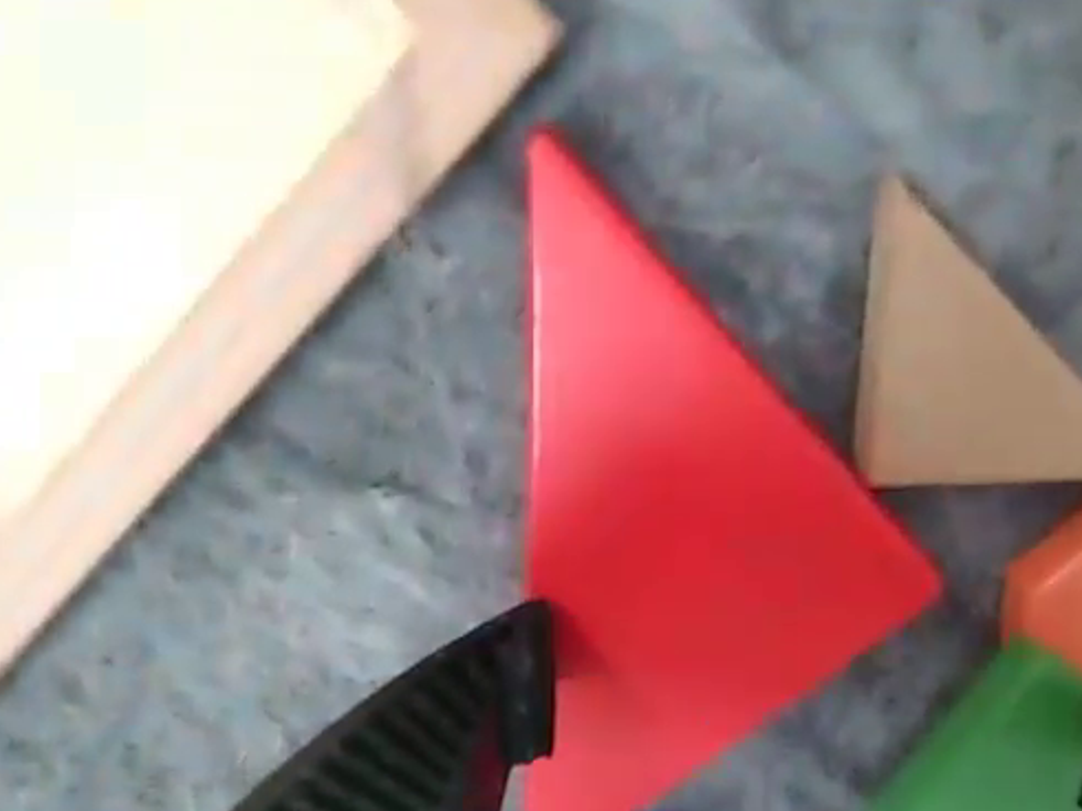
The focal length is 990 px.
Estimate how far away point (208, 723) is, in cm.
13.5
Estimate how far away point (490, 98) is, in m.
0.102
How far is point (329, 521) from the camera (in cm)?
12.5
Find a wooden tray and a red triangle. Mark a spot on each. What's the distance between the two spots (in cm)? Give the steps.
Wooden tray: pixel (230, 366), depth ≈ 11.3 cm
Red triangle: pixel (668, 609), depth ≈ 12.1 cm
Difference in the image plane ≈ 5.8 cm
Depth difference = 12.1 − 11.3 = 0.8 cm
Distance = √(difference in the image plane² + depth difference²) = √(5.8² + 0.8²) = 5.9 cm
